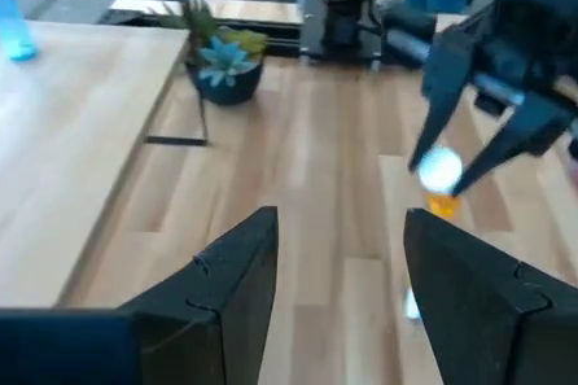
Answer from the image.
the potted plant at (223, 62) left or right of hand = left
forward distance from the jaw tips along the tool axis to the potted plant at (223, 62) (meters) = 0.393
